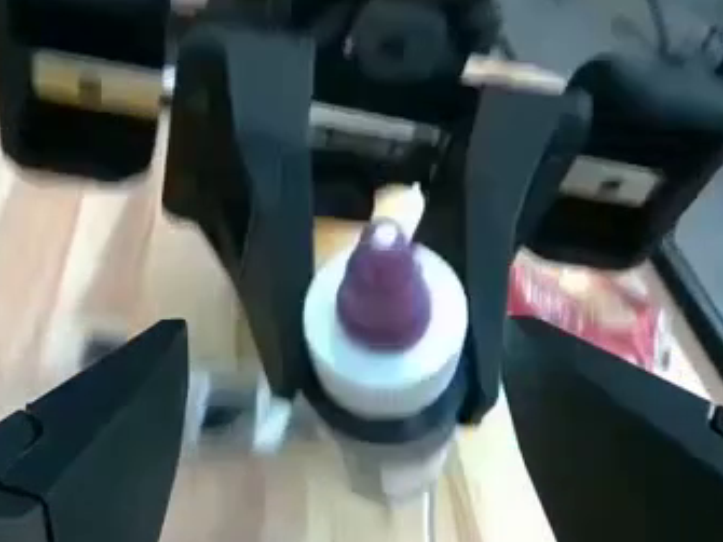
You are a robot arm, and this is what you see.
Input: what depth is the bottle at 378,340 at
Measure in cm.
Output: Approximately 11.0cm.
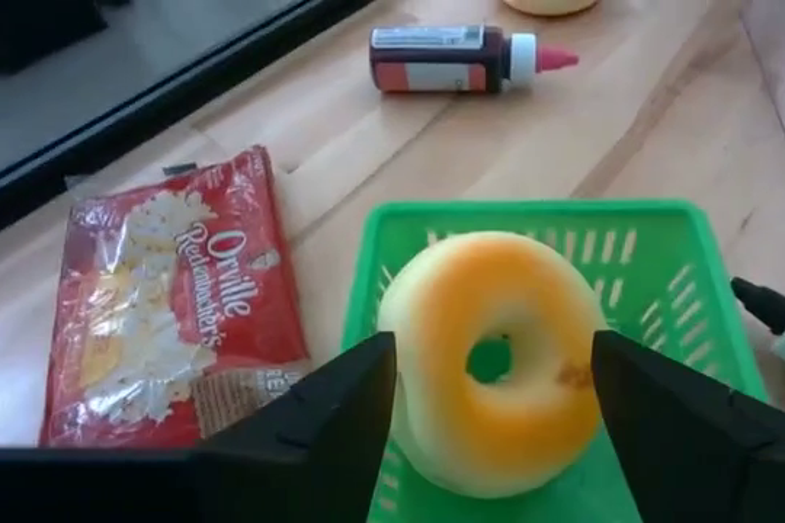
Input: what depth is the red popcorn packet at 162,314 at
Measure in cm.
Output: Approximately 18.7cm.
